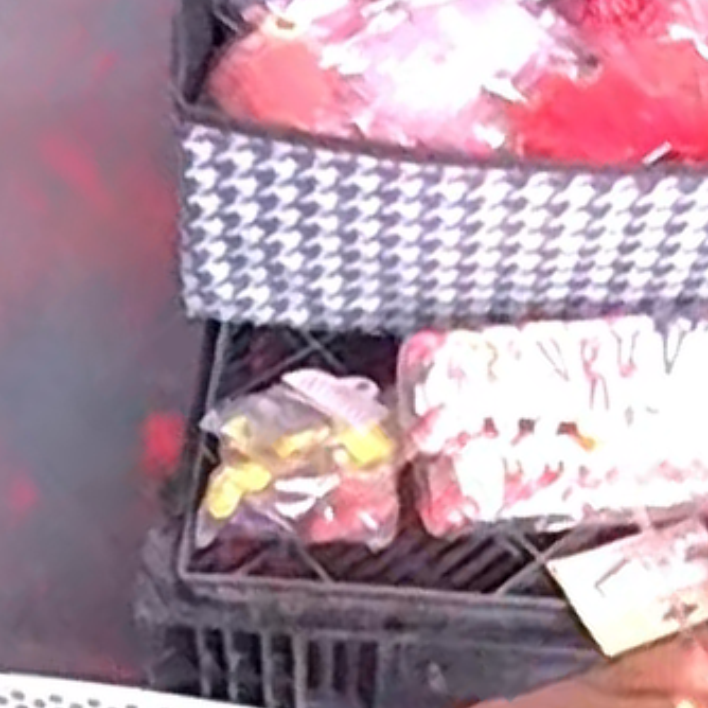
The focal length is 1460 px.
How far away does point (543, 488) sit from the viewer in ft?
2.29

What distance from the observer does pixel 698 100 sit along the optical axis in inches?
28.08

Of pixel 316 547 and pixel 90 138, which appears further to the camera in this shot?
pixel 90 138

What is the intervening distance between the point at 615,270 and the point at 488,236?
74 millimetres

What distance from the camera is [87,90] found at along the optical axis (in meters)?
1.24

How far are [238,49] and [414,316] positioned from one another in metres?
0.17

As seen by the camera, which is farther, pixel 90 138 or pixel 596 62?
pixel 90 138

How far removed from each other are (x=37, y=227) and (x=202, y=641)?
522 millimetres

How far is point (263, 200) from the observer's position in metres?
0.72

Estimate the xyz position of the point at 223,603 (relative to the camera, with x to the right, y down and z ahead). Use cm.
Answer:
(-6.4, 12.4, 73.6)

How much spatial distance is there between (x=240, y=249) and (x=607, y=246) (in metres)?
0.19

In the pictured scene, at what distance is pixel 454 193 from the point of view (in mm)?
686

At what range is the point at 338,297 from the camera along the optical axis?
0.79 metres

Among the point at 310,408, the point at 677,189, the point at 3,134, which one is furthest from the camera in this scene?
the point at 3,134

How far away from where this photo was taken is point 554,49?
734 millimetres

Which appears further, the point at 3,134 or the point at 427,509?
the point at 3,134

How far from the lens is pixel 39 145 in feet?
3.93

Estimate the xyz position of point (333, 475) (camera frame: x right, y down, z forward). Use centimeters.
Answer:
(-1.0, 5.9, 71.0)

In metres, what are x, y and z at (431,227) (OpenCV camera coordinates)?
(0.038, -0.061, 0.711)

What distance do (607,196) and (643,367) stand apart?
3.54 inches

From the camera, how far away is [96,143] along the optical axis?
1.21 metres

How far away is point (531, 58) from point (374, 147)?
10.9cm

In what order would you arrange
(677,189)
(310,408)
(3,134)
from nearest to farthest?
(677,189), (310,408), (3,134)
